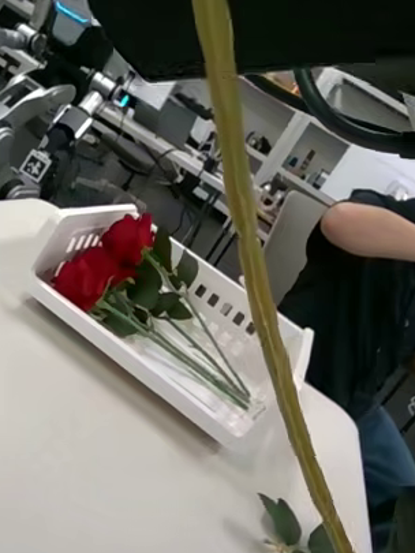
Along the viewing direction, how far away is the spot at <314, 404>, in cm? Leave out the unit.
93.4
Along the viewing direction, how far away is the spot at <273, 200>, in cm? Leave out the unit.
302.3
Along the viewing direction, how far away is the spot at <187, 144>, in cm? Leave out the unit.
353.4
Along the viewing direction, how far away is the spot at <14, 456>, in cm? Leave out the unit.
45.6
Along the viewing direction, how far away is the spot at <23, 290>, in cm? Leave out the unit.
69.5
